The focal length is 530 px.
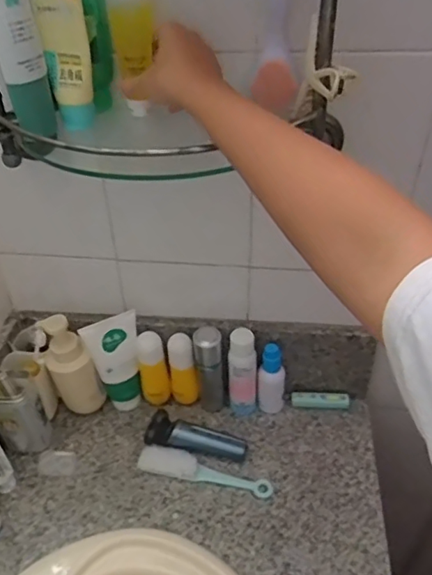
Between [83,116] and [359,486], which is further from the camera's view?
[359,486]

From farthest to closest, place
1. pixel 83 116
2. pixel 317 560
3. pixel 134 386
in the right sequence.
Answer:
1. pixel 134 386
2. pixel 317 560
3. pixel 83 116

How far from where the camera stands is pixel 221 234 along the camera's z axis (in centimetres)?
75.0

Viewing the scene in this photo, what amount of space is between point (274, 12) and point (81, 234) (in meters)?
0.403

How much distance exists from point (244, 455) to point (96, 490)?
228mm

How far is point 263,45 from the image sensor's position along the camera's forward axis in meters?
0.570

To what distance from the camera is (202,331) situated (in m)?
0.794

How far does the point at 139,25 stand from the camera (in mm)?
535

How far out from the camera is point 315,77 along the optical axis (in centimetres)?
52.0

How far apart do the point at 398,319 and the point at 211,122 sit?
236 millimetres

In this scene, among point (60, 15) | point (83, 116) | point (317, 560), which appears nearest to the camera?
point (60, 15)

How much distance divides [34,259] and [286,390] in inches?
18.10

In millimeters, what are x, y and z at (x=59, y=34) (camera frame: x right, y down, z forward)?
(-154, -250, 514)

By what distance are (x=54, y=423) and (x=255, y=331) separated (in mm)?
370

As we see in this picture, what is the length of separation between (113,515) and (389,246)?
610 millimetres

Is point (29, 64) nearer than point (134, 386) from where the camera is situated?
Yes

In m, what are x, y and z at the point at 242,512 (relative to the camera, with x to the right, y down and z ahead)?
(0.038, 0.320, 0.758)

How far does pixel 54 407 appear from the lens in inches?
34.72

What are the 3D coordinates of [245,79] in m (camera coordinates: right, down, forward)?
(0.033, -0.235, 0.596)

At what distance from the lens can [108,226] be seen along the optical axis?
764 millimetres

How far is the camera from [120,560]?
0.699 m

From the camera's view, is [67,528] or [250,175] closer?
[250,175]

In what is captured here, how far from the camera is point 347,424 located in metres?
0.847
